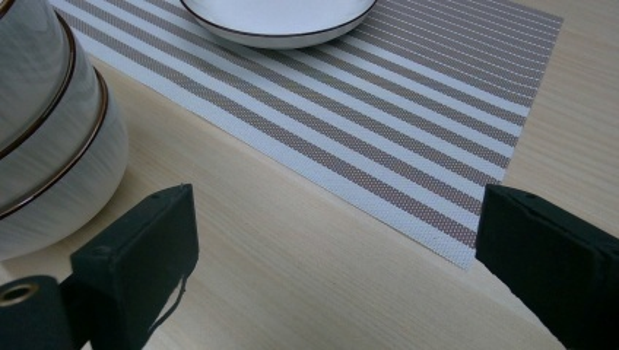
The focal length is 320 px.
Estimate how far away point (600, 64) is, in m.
0.279
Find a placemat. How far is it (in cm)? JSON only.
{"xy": [386, 110], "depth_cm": 24.3}
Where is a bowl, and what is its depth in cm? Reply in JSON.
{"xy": [59, 207], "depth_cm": 14.0}
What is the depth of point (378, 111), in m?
0.241
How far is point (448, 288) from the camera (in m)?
0.174
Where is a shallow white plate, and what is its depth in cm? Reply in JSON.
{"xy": [273, 24], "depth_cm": 28.7}
